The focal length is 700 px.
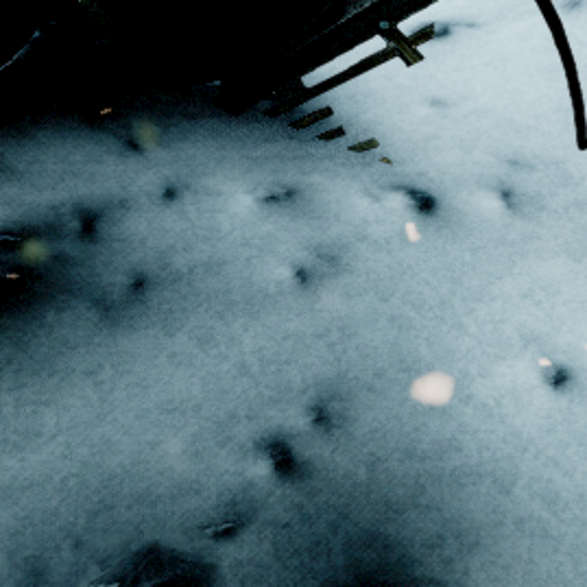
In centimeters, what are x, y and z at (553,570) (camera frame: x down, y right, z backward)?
(44, 39, -122)

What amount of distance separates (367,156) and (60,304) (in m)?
1.00

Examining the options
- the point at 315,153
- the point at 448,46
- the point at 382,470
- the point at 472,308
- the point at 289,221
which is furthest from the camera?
the point at 448,46

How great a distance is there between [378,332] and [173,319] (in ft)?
1.42

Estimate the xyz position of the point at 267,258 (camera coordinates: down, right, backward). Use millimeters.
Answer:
(-81, -73, -1628)

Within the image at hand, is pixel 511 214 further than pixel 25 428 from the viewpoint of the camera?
Yes

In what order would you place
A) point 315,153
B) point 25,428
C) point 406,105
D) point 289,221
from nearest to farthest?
point 25,428, point 289,221, point 315,153, point 406,105

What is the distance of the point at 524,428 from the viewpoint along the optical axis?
55.8 inches

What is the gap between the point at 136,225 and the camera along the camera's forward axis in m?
1.62

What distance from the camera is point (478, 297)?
5.41 feet

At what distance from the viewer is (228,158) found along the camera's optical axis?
188 centimetres

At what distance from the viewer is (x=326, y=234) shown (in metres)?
1.72

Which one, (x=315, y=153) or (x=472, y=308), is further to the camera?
(x=315, y=153)

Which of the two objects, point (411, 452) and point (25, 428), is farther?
point (411, 452)

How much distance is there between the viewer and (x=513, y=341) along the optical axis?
1560 mm

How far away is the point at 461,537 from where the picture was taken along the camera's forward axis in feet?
4.03

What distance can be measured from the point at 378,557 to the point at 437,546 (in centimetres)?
11

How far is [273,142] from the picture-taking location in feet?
6.53

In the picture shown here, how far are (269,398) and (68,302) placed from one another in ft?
1.52

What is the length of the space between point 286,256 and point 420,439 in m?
0.51

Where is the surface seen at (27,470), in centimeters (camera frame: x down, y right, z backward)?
(31, -46, -115)

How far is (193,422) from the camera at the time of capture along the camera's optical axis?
129 centimetres

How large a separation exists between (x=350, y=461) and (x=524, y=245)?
78 centimetres
